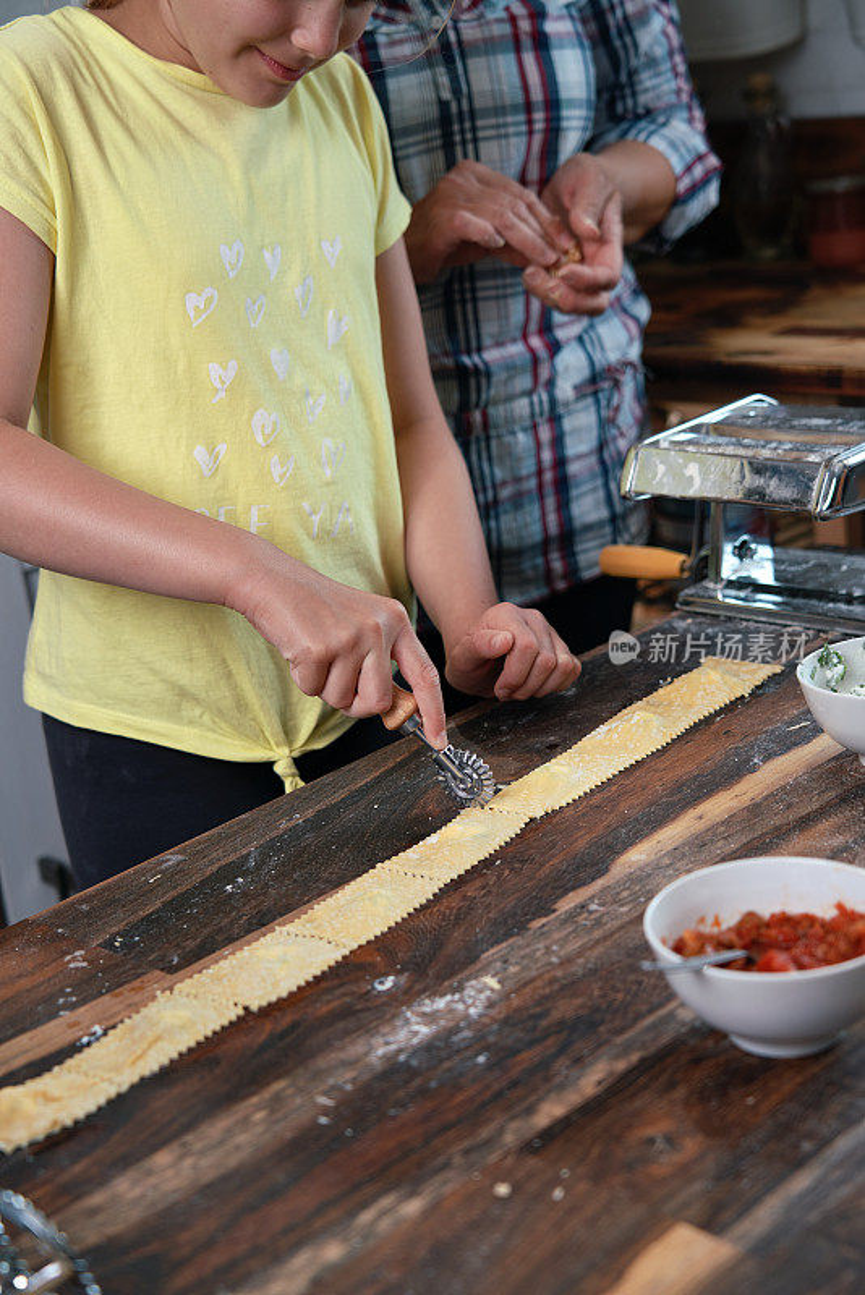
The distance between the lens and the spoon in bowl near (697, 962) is 1.31 m.
